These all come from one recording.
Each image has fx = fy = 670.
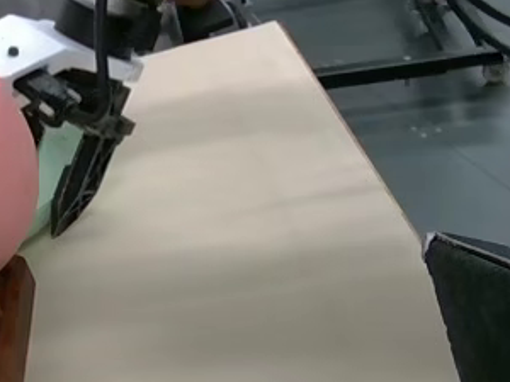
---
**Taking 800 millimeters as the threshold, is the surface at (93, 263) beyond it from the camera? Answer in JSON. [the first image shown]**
{"estimate": false}

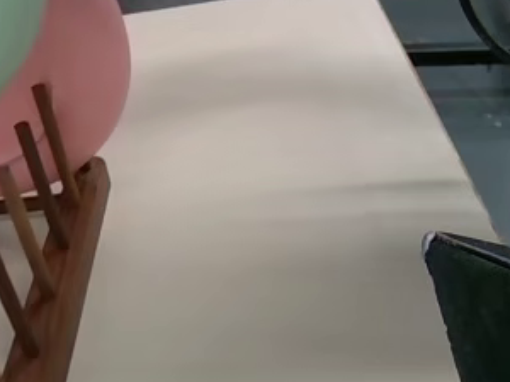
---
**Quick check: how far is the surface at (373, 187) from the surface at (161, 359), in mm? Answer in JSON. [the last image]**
{"estimate_mm": 162}

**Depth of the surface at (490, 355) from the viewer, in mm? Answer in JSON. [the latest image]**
{"estimate_mm": 91}

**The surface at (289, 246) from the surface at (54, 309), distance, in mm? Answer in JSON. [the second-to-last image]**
{"estimate_mm": 132}

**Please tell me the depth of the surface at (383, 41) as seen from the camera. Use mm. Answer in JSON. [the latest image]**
{"estimate_mm": 542}

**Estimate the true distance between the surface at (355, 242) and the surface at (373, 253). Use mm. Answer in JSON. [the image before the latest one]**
{"estimate_mm": 13}

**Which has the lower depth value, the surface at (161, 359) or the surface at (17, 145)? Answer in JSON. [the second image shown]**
{"estimate": "surface at (161, 359)"}

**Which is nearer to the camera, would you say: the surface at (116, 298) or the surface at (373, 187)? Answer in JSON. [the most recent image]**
{"estimate": "surface at (116, 298)"}

